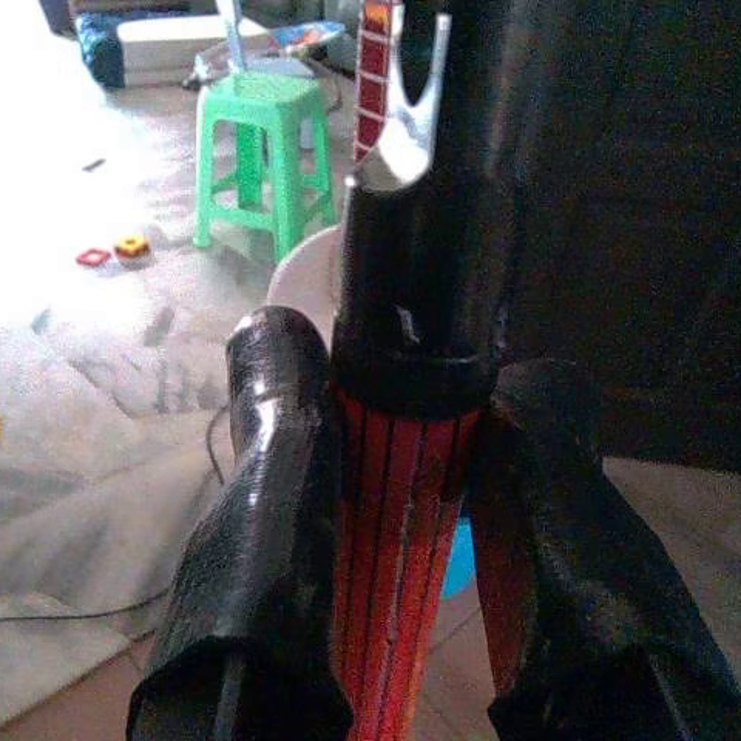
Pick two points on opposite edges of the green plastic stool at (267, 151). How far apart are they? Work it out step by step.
Physical size ≈ 39.1 cm
Opposite edges: (265, 228), (270, 74)
Size in pixels = √((270 - 265)² + (228 - 74)²) = 154 px
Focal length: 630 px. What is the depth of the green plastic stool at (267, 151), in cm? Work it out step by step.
Distance from the camera = focal length × physical size / size in pixels = 630 × 39.1 / 154 = 160.0 cm
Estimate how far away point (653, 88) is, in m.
0.814
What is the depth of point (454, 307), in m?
0.073
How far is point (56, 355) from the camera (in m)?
1.334
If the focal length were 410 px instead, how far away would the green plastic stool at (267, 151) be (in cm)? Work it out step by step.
Distance from the camera = focal length × physical size / size in pixels = 410 × 39.1 / 154 = 104.1 cm
